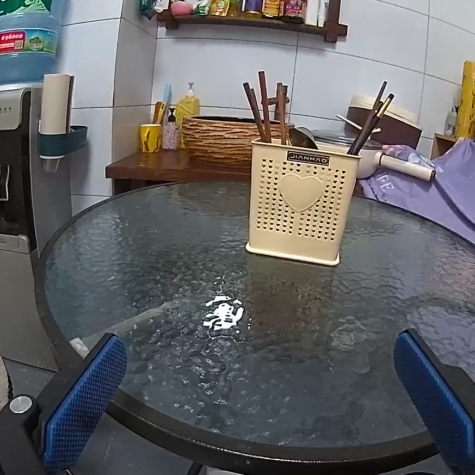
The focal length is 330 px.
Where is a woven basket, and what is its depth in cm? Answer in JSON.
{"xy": [219, 139], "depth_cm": 96.2}
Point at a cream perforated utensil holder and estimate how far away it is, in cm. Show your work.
Location: (297, 204)
Edge pixels: (251, 196), (347, 211)
Size in pixels = sqrt((347 - 251)**2 + (211 - 196)**2) = 97 px
Physical size ~ 13.0 cm
Depth = focal length * physical size / size in pixels = 330 * 13.0 / 97 = 44.2 cm
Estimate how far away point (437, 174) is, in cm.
92.7
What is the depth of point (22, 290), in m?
0.84
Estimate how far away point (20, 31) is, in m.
0.61
